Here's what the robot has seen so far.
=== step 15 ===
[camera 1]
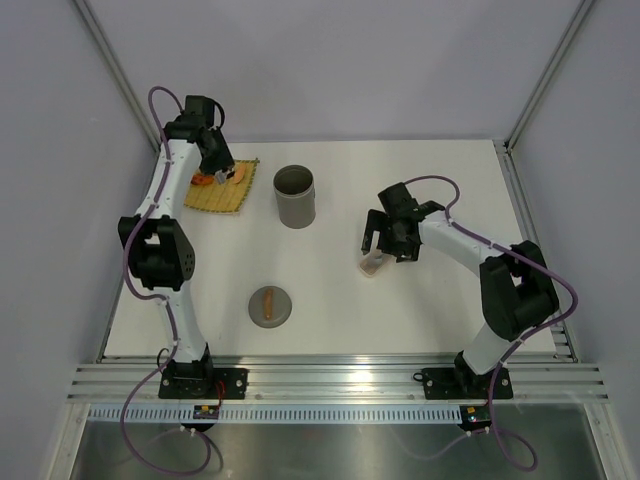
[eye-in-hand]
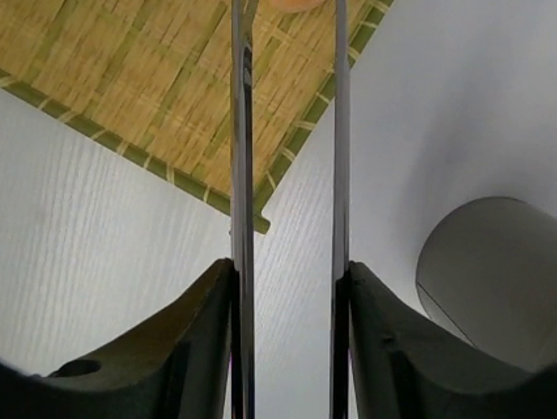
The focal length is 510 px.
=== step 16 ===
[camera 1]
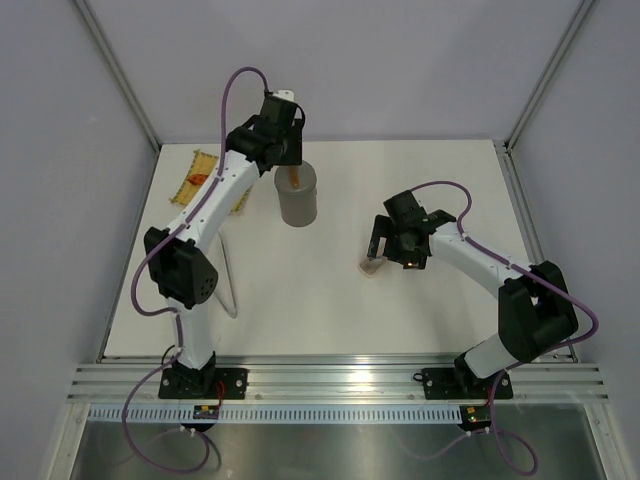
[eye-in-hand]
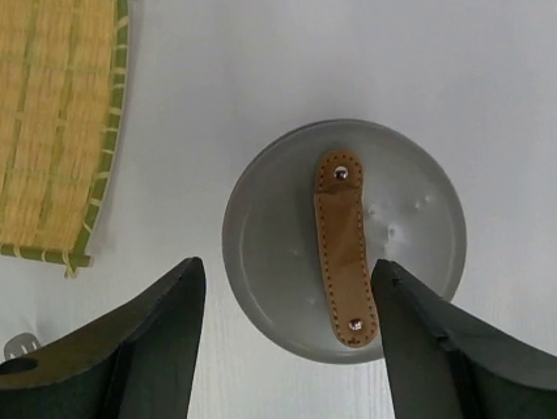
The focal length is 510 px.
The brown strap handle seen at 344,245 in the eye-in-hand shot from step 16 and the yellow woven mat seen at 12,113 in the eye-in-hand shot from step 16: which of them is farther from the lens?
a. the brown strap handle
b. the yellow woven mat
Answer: b
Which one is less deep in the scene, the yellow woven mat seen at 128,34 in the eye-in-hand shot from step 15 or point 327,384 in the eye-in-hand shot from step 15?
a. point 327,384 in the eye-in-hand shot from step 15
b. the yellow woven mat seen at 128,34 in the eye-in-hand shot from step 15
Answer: b
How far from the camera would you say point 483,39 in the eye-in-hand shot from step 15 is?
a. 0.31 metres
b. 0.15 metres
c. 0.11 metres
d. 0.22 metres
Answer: a
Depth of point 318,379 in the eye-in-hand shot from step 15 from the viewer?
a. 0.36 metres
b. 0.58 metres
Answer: a
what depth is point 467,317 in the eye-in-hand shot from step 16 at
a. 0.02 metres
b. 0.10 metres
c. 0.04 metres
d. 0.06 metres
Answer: b
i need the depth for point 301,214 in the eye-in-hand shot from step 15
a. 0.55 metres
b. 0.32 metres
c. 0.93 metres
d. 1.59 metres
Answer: b
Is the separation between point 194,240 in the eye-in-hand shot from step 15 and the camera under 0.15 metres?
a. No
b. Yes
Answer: a
